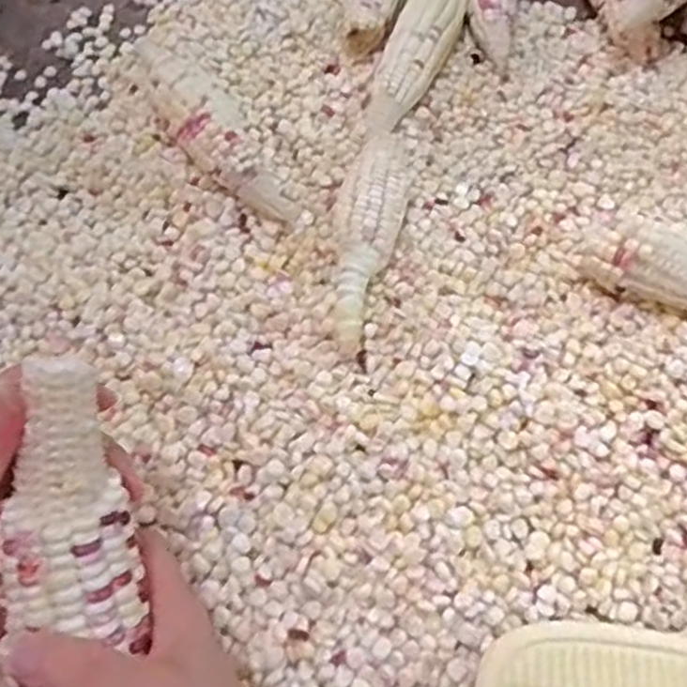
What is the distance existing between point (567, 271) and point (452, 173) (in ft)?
0.37

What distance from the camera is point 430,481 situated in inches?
15.83

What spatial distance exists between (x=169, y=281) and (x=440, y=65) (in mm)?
264

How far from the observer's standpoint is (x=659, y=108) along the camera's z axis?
20.16 inches

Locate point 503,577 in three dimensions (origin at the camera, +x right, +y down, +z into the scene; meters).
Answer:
(0.085, 0.122, 0.389)

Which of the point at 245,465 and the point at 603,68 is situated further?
the point at 603,68

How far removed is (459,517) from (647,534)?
103 millimetres

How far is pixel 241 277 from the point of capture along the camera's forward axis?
45.5 centimetres

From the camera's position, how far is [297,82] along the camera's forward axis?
536mm

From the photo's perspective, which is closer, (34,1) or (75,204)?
(75,204)

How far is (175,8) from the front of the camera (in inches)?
22.89

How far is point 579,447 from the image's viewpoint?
15.78 inches

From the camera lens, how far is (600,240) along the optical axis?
0.42 meters

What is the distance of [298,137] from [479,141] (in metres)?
0.13

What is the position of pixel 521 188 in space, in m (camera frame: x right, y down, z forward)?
(0.125, -0.109, 0.488)

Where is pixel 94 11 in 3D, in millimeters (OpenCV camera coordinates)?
(-211, -283, 600)

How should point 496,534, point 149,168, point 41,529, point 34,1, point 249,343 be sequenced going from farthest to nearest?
point 34,1 → point 149,168 → point 249,343 → point 496,534 → point 41,529

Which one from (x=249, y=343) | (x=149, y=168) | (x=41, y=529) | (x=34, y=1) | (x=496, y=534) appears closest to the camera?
(x=41, y=529)

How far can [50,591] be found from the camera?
27.5cm

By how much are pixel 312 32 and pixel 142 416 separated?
329 millimetres

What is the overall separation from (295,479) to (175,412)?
81mm

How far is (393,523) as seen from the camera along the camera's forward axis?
0.40 metres
